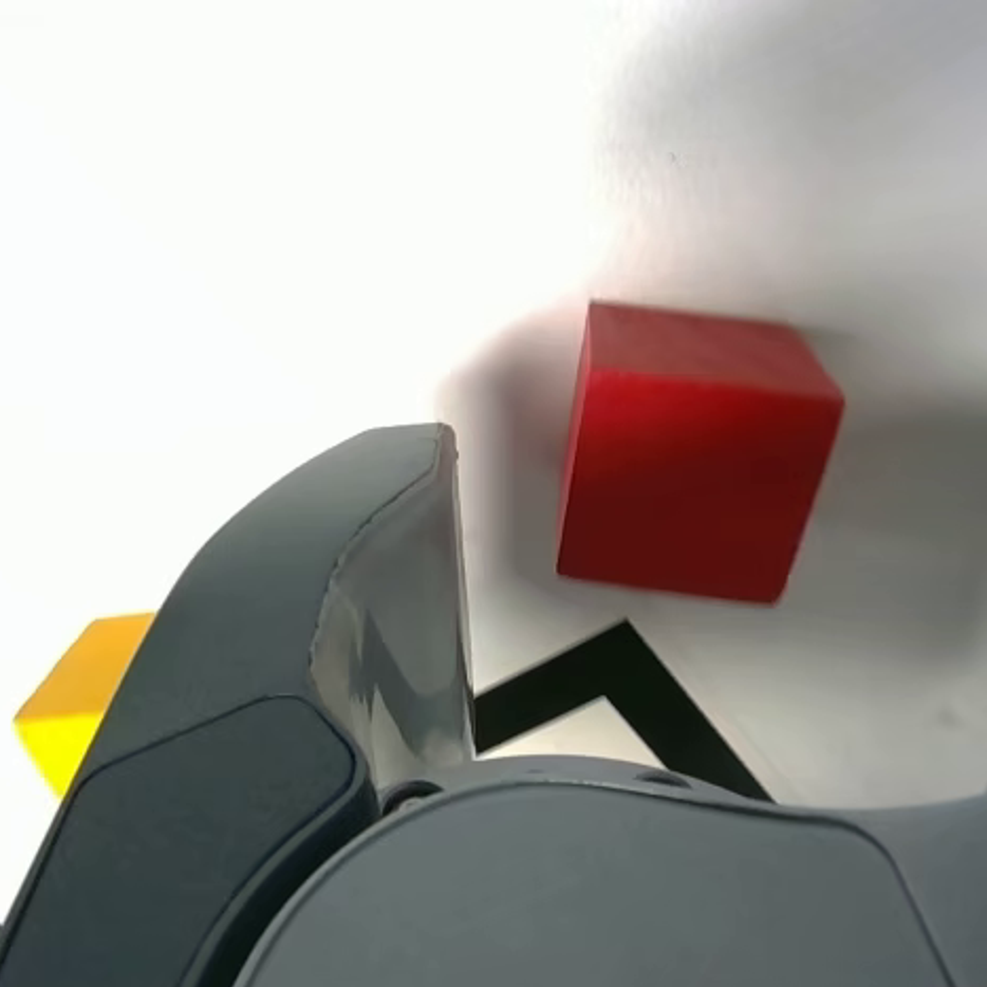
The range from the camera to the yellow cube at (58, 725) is 18.5 cm.
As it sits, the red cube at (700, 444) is 4.0 cm tall.
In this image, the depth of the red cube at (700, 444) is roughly 13.2 cm.
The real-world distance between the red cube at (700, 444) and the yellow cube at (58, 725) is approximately 15.1 cm.
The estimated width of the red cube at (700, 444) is 4.1 cm.
